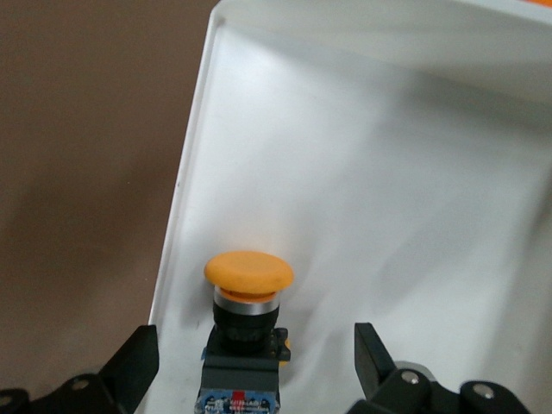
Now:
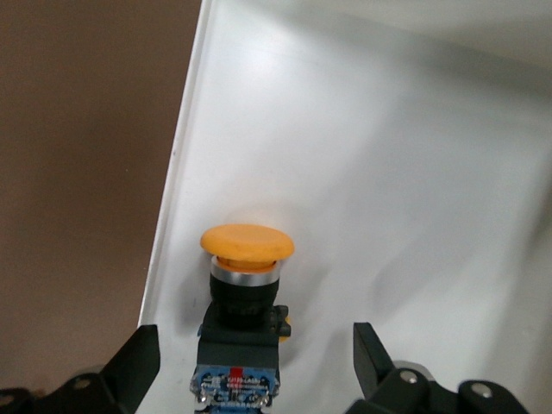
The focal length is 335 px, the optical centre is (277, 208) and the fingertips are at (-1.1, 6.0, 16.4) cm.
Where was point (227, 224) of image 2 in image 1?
[229, 251]
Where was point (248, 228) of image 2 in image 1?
[250, 256]
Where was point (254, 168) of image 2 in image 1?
[254, 197]
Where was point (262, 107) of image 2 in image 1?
[262, 138]
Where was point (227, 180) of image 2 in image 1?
[229, 209]
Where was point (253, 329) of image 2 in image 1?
[254, 355]
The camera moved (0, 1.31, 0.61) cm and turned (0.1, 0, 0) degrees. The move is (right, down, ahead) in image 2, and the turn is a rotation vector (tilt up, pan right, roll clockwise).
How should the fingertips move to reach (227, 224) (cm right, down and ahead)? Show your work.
Match in image 1: (229, 251)
Lens distortion: small
Without the rotation = (229, 251) rotated by (-0.1, 0, 0) degrees = (229, 252)
Shift in y = 252 - 224 = 28 px
Pixels from centre = 252 - 208 = 44 px
Depth = (focal length * move down - pixels from centre * move ahead) / shift = (335 * 1.31 - 44 * 0.61) / 28 = (438.85 - 26.84) / 28 = 412.01 / 28 = 14.7 cm
Right of the camera = (x - centre x) * depth / focal length = (227 - 277) * 14.7 / 335 = -2.2 cm
Down from the camera = (y - centre y) * depth / focal length = (224 - 208) * 14.7 / 335 = 0.7 cm
Offset = (right, down, depth) - fingertips = (-2.2, 0.7, 14.7) - (-1.1, 6.0, 16.4) = (-1.1, -5.3, -1.7) cm
Between the fingers? no
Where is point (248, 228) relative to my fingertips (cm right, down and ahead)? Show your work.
Match in image 1: (250, 256)
Lens distortion: small
Without the rotation = (250, 256) rotated by (-0.1, 0, 0) degrees = (250, 257)
Shift in y = 257 - 228 = 29 px
Pixels from centre = 257 - 208 = 49 px
Depth = (focal length * move down - pixels from centre * move ahead) / shift = (335 * 1.31 - 49 * 0.61) / 29 = (438.85 - 29.89) / 29 = 408.96 / 29 = 14.1 cm
Right of the camera = (x - centre x) * depth / focal length = (248 - 277) * 14.1 / 335 = -1.2 cm
Down from the camera = (y - centre y) * depth / focal length = (228 - 208) * 14.1 / 335 = 0.8 cm
Offset = (right, down, depth) - fingertips = (-1.2, 0.8, 14.1) - (-1.1, 6.0, 16.4) = (-0.1, -5.2, -2.3) cm
Between the fingers? no
